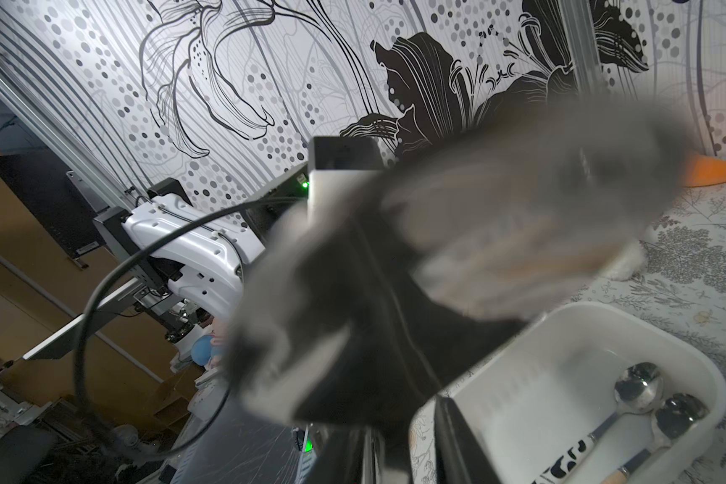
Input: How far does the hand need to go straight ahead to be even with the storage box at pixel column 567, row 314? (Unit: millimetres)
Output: 223 millimetres.
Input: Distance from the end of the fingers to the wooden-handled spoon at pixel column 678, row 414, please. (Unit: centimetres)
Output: 31.1 centimetres.
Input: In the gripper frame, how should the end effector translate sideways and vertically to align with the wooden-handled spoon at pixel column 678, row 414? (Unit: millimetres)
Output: Right: 251 millimetres / down: 149 millimetres.
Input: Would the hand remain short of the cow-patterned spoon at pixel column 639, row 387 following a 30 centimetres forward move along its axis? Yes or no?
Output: No.
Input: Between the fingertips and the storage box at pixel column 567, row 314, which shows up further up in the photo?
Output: The storage box at pixel column 567, row 314.
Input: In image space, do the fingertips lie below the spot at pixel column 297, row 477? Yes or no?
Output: No.
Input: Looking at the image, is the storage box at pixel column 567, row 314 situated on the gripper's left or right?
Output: Right.
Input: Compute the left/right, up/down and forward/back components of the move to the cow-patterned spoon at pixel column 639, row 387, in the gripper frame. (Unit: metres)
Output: Right: 0.243 metres / down: 0.155 metres / forward: 0.139 metres.
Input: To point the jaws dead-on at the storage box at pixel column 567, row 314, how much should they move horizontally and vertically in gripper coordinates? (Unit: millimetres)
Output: Right: 207 millimetres / down: 134 millimetres.
